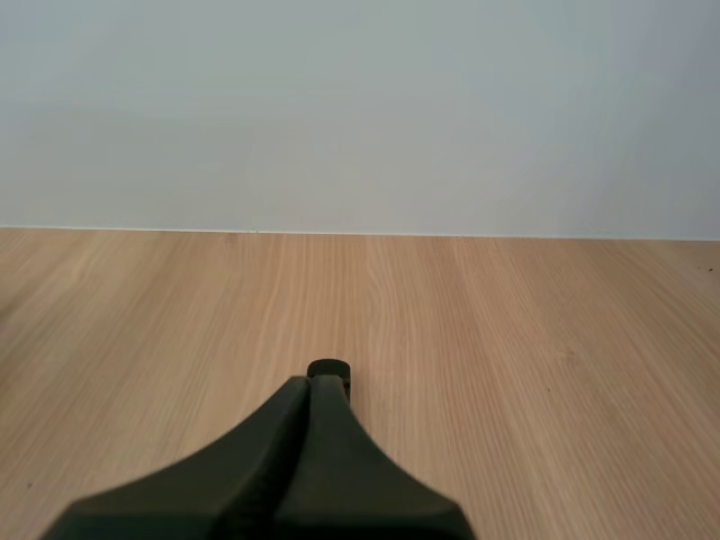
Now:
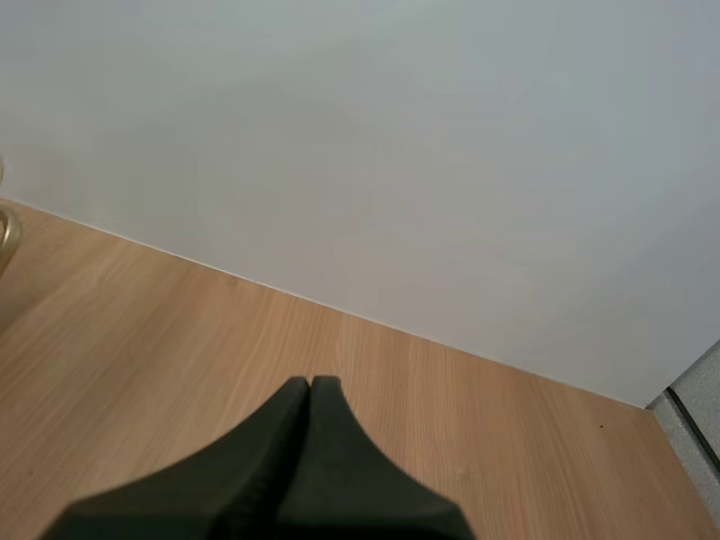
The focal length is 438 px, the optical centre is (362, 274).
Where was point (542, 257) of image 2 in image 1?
[577, 80]
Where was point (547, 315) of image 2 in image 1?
[603, 157]
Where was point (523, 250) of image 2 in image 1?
[551, 80]
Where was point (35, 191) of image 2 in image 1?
out of view
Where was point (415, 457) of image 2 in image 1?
[500, 353]
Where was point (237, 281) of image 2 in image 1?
[237, 236]
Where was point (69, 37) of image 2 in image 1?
out of view
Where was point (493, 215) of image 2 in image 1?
[502, 45]
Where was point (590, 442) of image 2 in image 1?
[704, 288]
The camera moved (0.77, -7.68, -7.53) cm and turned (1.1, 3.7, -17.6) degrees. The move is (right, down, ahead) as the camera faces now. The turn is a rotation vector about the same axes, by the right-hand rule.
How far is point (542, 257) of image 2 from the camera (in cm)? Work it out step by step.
Match in image 1: (577, 80)
Lens distortion: small
Without the rotation = (577, 80) rotated by (-1.1, -3.7, 17.6) degrees = (587, 163)
Shift in y = 163 - 257 = -94 px
Pixels from centre = 163 - 274 = -111 px
Depth = (focal length * move down - pixels from centre * move ahead) / shift = (438 * (-7.68) - (-111) * (-7.53)) / (-94) = (-3363.84 - 835.83) / (-94) = -4199.67 / (-94) = 44.7 cm
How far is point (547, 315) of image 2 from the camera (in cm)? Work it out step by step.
Match in image 1: (603, 157)
Lens distortion: small
Without the rotation = (603, 157) rotated by (-1.1, -3.7, 17.6) degrees = (589, 241)
Shift in y = 241 - 315 = -74 px
Pixels from centre = 241 - 274 = -33 px
Depth = (focal length * move down - pixels from centre * move ahead) / shift = (438 * (-7.68) - (-33) * (-7.53)) / (-74) = (-3363.84 - 248.49) / (-74) = -3612.33 / (-74) = 48.8 cm
